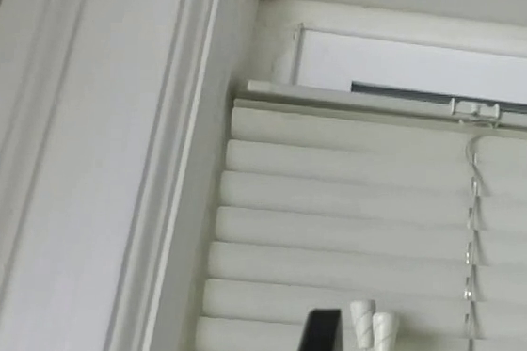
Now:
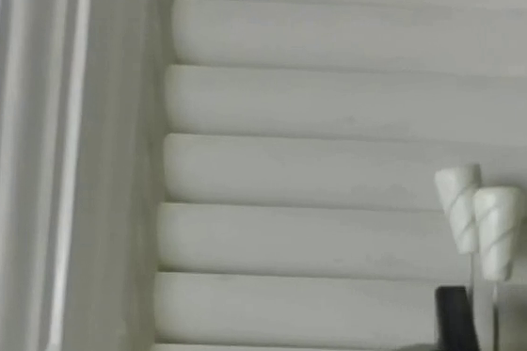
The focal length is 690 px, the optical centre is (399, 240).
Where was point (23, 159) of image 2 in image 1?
[132, 286]
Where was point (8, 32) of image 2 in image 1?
[134, 220]
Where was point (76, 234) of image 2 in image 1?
[154, 329]
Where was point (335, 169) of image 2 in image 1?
[300, 303]
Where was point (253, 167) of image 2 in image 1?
[254, 299]
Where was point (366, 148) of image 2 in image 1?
[319, 291]
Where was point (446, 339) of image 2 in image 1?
on the gripper
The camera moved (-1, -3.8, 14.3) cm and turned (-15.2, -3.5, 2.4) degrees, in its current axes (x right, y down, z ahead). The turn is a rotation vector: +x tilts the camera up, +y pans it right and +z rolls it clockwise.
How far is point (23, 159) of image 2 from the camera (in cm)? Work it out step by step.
In image 1: (132, 286)
Lens distortion: small
Corrected for the turn = (132, 286) rotated by (15.2, 3.5, -2.4) degrees = (174, 112)
Shift in x = 174 - 23 = 151 px
Pixels from centre = 174 - 399 = -225 px
Depth = (focal length * move right - pixels from centre * move ahead) / shift = (690 * (-1) - (-225) * 14.3) / 151 = (-690 - (-3217.5)) / 151 = 2527.5 / 151 = 16.7 cm
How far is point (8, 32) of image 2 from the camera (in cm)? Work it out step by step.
In image 1: (134, 220)
Lens distortion: small
Corrected for the turn = (134, 220) rotated by (15.2, 3.5, -2.4) degrees = (167, 44)
Shift in x = 167 - 8 = 159 px
Pixels from centre = 167 - 399 = -232 px
Depth = (focal length * move right - pixels from centre * move ahead) / shift = (690 * (-1) - (-232) * 14.3) / 159 = (-690 - (-3317.6)) / 159 = 2627.6 / 159 = 16.5 cm
